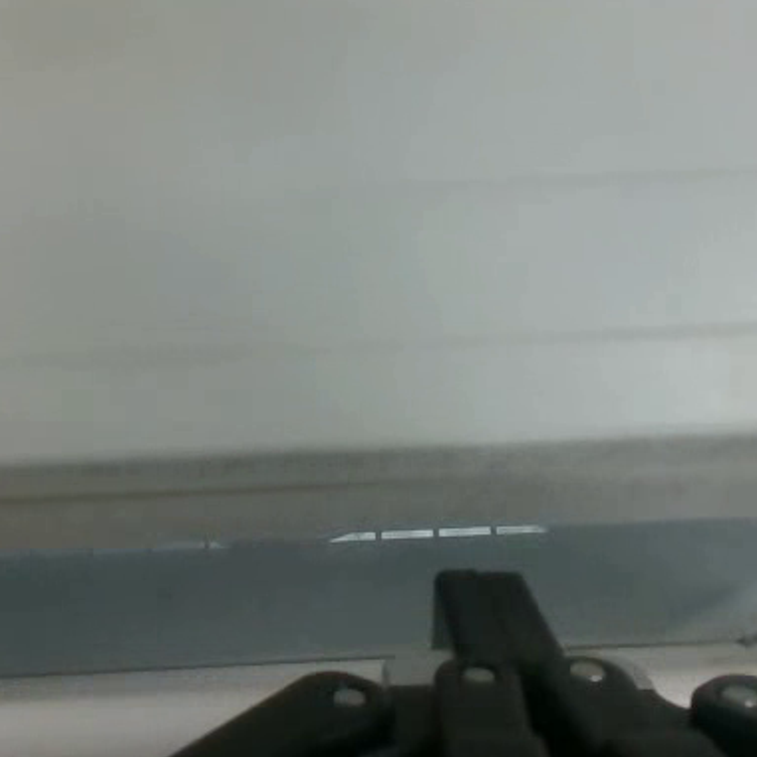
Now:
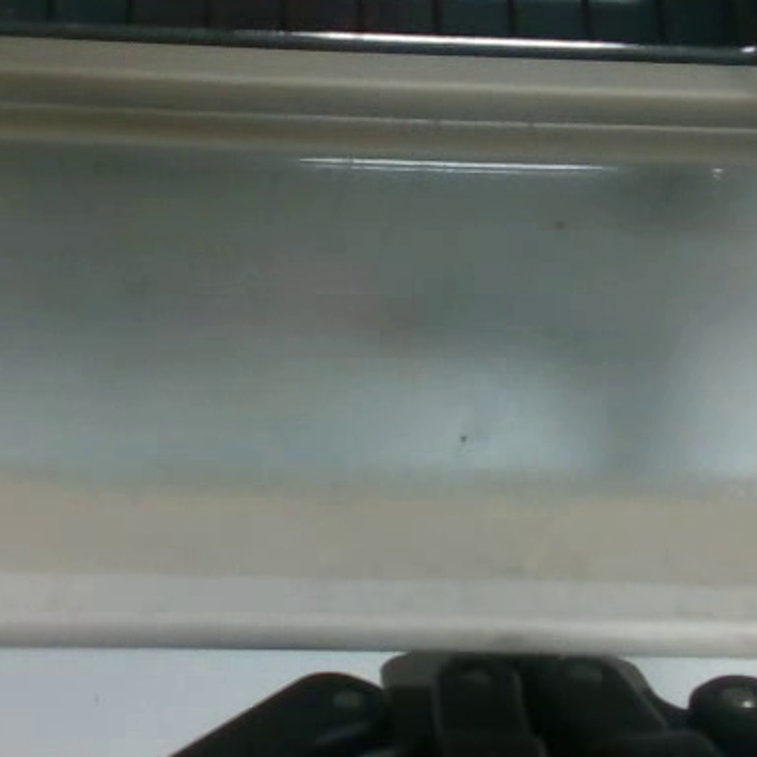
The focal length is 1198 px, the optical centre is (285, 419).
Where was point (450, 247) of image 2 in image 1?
hidden
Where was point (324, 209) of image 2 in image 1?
hidden
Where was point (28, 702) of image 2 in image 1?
out of view
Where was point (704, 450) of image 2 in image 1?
out of view
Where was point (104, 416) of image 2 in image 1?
out of view
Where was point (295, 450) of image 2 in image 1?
out of view
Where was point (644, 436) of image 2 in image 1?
out of view
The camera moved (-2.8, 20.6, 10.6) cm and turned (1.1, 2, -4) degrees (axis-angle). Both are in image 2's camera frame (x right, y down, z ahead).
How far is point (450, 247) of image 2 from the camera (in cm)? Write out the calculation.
Same point in image 1: hidden, so can't triangulate
Depth ≈ 39.3 cm
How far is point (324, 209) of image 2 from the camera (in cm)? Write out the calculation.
Same point in image 1: hidden, so can't triangulate
Depth ≈ 39.6 cm
